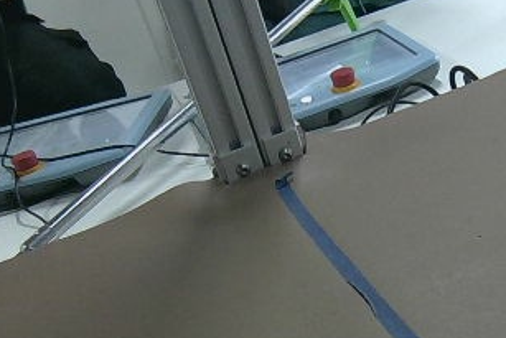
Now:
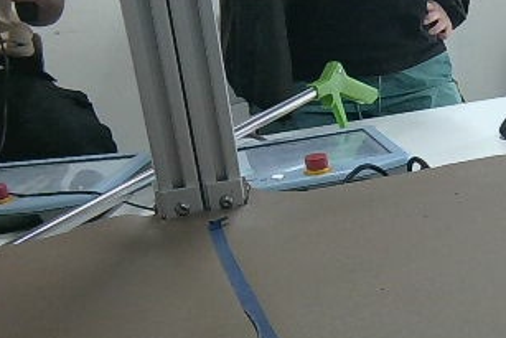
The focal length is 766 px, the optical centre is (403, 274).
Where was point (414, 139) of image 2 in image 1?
[432, 31]
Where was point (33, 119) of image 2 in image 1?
[32, 68]
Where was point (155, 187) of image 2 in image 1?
[208, 147]
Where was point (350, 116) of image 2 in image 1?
[356, 12]
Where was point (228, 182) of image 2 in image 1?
[284, 133]
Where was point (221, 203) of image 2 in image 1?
[281, 157]
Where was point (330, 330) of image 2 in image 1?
[443, 293]
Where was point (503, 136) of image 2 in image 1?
out of view
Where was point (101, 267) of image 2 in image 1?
[181, 249]
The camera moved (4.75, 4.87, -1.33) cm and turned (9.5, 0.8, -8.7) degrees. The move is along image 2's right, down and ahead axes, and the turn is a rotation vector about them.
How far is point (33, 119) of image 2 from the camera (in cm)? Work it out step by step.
Match in image 1: (32, 68)
Lens distortion: small
With the camera's turn undone = (32, 68) rotated by (-9.5, -0.8, 8.7) degrees = (57, 146)
Disparity in y = 146 - 119 = 27 px
Pixels from centre = 146 - 274 = -128 px
Depth = (focal length × move down - pixels from centre × move ahead) / disparity = (766 × 4.87 - (-128) × (-1.33)) / 27 = (3730.42 - 170.24) / 27 = 3560.18 / 27 = 131.9 cm
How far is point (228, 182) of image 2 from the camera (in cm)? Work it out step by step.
Match in image 1: (284, 133)
Lens distortion: small
With the camera's turn undone = (284, 133) rotated by (-9.5, -0.8, 8.7) degrees = (288, 244)
Disparity in y = 244 - 182 = 62 px
Pixels from centre = 244 - 274 = -30 px
Depth = (focal length × move down - pixels from centre × move ahead) / disparity = (766 × 4.87 - (-30) × (-1.33)) / 62 = (3730.42 - 39.9) / 62 = 3690.52 / 62 = 59.5 cm
